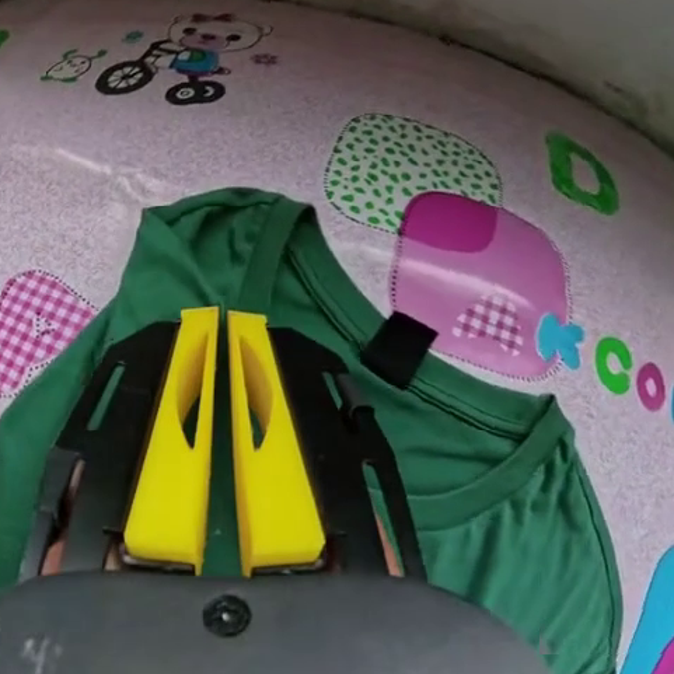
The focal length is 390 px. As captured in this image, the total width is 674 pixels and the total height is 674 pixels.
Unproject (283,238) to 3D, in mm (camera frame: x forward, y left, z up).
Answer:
(214, 28, 54)

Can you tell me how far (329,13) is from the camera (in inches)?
13.00

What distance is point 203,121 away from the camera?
0.817 feet

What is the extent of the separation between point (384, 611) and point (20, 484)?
0.186m

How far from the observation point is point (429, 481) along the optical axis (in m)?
0.196

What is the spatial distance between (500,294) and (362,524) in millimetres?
209

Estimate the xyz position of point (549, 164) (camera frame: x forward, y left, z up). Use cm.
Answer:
(30.2, -19.0, 13.9)

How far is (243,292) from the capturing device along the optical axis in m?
0.204

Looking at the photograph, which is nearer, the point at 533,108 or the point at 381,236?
the point at 381,236

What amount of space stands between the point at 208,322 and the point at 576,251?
0.282m

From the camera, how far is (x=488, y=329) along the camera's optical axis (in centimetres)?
23.3

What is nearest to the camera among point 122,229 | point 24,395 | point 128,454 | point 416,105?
point 128,454

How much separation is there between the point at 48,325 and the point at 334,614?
0.703 feet

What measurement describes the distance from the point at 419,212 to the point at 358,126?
0.278 ft

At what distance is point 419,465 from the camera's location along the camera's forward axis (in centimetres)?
19.7

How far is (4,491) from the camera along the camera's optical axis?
13.9 cm

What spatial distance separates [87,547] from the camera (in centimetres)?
5.0

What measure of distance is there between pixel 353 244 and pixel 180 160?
0.428 ft

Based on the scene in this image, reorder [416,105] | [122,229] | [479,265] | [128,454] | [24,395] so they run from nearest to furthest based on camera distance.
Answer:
[128,454]
[24,395]
[122,229]
[479,265]
[416,105]

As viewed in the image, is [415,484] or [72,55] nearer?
[415,484]

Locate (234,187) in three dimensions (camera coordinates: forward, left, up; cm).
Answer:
(21.7, 5.8, 8.9)

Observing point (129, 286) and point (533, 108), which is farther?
point (533, 108)

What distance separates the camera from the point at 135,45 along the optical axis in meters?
0.270
